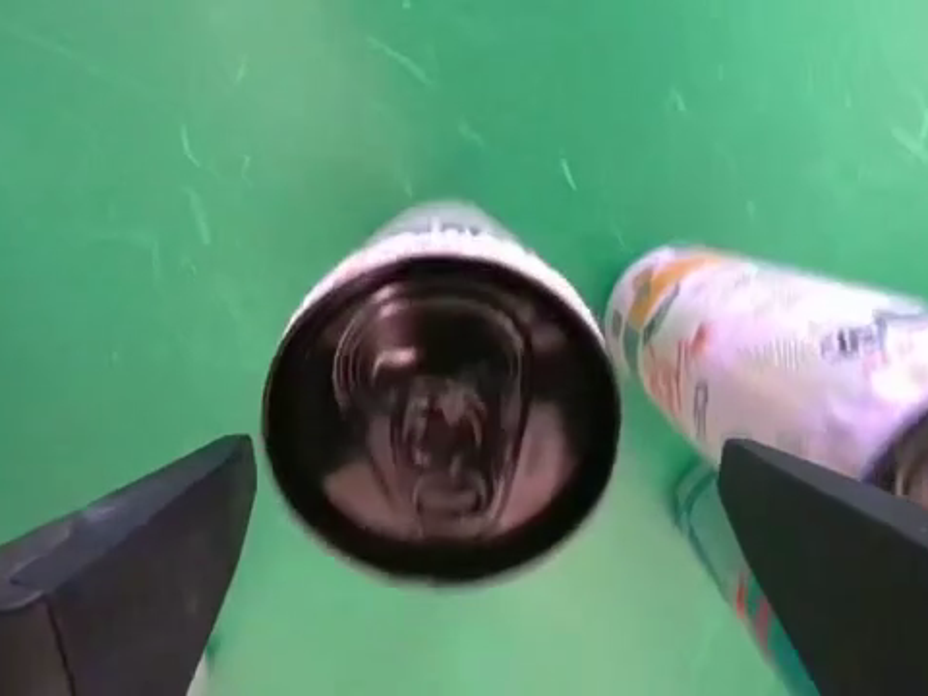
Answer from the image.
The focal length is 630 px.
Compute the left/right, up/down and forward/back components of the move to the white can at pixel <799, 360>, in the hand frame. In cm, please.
For the tool tip to get to the white can at pixel <799, 360>, move it 6 cm to the right, 1 cm up and 2 cm forward.

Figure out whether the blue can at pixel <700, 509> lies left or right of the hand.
Relative to the end effector, the blue can at pixel <700, 509> falls on the right.

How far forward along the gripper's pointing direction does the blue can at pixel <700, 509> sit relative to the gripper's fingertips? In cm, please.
In the pointing direction, the distance still to close between the jaws and the blue can at pixel <700, 509> is 12 cm.

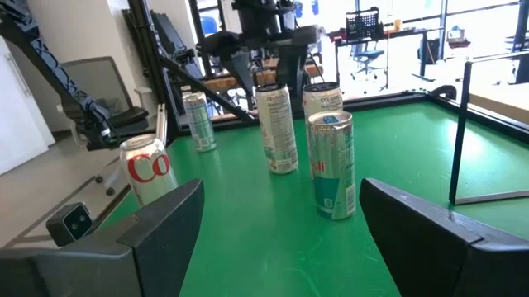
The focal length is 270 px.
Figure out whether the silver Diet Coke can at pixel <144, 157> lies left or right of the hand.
Relative to the end effector, the silver Diet Coke can at pixel <144, 157> falls on the left.

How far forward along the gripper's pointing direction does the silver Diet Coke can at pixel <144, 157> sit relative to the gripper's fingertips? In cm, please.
In the pointing direction, the distance still to close between the jaws and the silver Diet Coke can at pixel <144, 157> is 25 cm.

